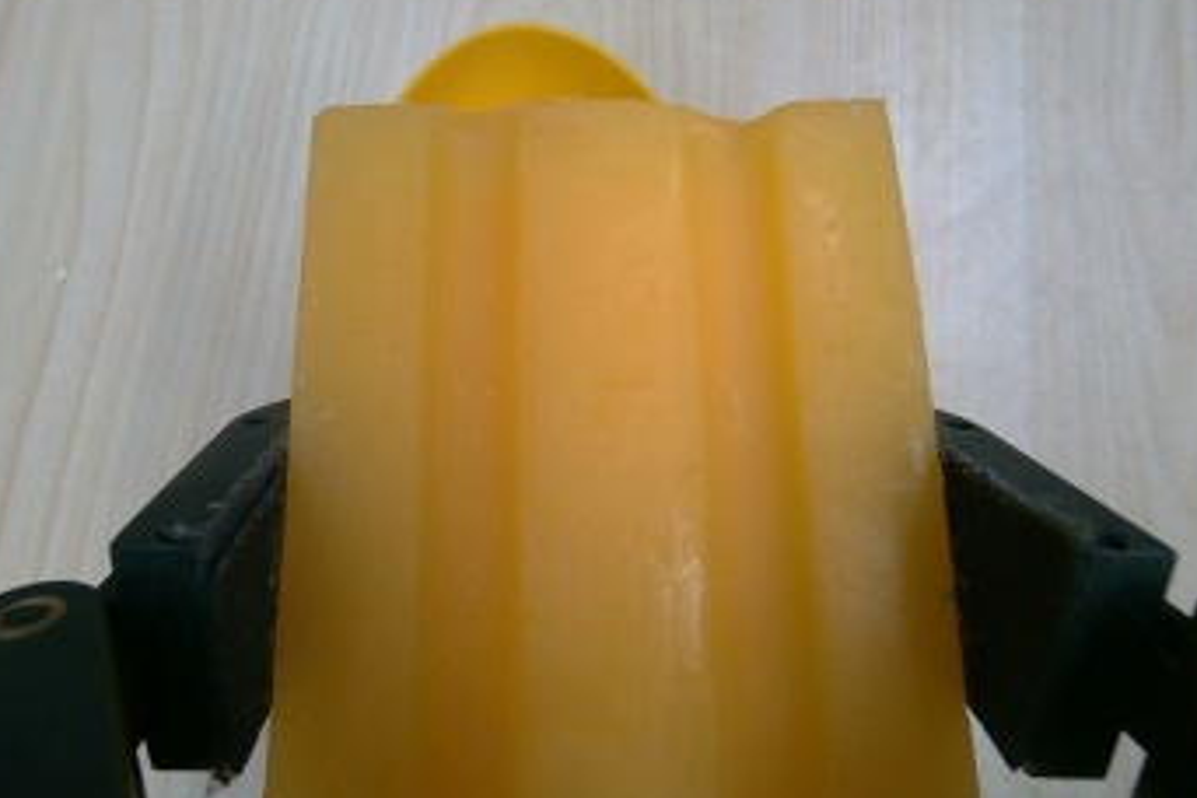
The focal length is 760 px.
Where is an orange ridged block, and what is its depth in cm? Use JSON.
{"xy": [617, 614], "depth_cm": 7.1}
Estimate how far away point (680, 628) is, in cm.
7.1
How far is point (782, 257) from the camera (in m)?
0.08
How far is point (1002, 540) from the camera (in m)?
0.07
